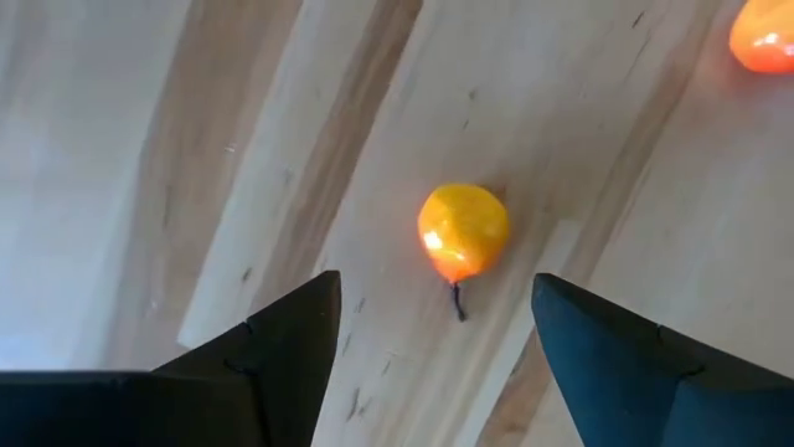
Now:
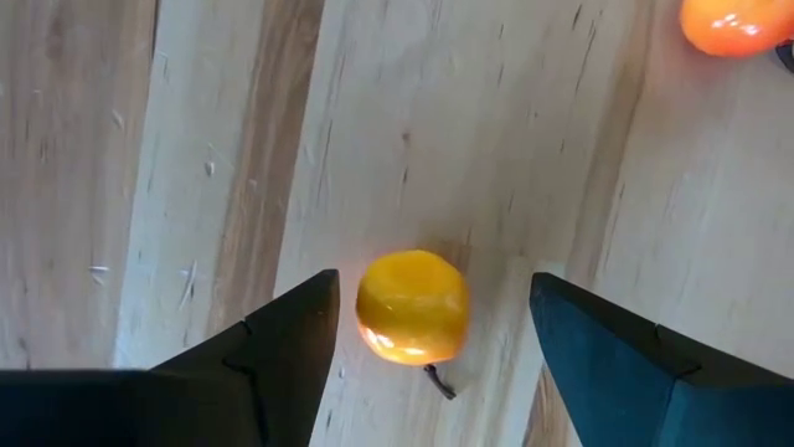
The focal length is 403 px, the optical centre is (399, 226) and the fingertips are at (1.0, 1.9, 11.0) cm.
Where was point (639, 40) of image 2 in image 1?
[691, 47]
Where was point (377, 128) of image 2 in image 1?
[451, 84]
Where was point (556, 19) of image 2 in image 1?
[618, 19]
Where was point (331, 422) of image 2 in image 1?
[364, 307]
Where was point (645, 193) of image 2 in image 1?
[667, 180]
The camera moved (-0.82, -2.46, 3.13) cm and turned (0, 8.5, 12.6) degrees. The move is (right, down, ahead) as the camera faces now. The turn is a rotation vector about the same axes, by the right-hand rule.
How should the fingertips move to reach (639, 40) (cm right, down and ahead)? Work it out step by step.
Match in image 1: (691, 47)
Lens distortion: small
With the camera's turn undone = (691, 47) rotated by (0, -8.5, -12.6) degrees = (568, 13)
Shift in x = 568 − 639 = -71 px
Pixels from centre = 568 − 399 = 169 px
Depth = (focal length × move right − pixels from centre × move ahead) ÷ shift = (403 × (-0.82) − 169 × 3.13) ÷ (-71) = (-330.46 − 528.97) ÷ (-71) = -859.43 ÷ (-71) = 12.1 cm
Right of the camera = (x − centre x) × depth ÷ focal length = (639 − 399) × 12.1 ÷ 403 = 7.2 cm
Down from the camera = (y − centre y) × depth ÷ focal length = (40 − 226) × 12.1 ÷ 403 = -5.6 cm
Offset = (right, down, depth) − fingertips = (7.2, -5.6, 12.1) − (1.0, 1.9, 11.0) = (6.2, -7.5, 1.1) cm
Between the fingers? no
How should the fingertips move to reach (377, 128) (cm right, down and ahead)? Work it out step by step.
Match in image 1: (451, 84)
Lens distortion: small
With the camera's turn undone = (451, 84) rotated by (0, -8.5, -12.6) degrees = (359, 83)
Shift in y = 83 − 128 = -45 px
Pixels from centre = 83 − 226 = -143 px
Depth = (focal length × move down − pixels from centre × move ahead) ÷ shift = (403 × (-2.46) − (-143) × 3.13) ÷ (-45) = (-991.38 − (-447.59)) ÷ (-45) = -543.79 ÷ (-45) = 12.1 cm
Right of the camera = (x − centre x) × depth ÷ focal length = (377 − 399) × 12.1 ÷ 403 = -0.7 cm
Down from the camera = (y − centre y) × depth ÷ focal length = (128 − 226) × 12.1 ÷ 403 = -2.9 cm
Offset = (right, down, depth) − fingertips = (-0.7, -2.9, 12.1) − (1.0, 1.9, 11.0) = (-1.7, -4.8, 1.1) cm
Between the fingers? no
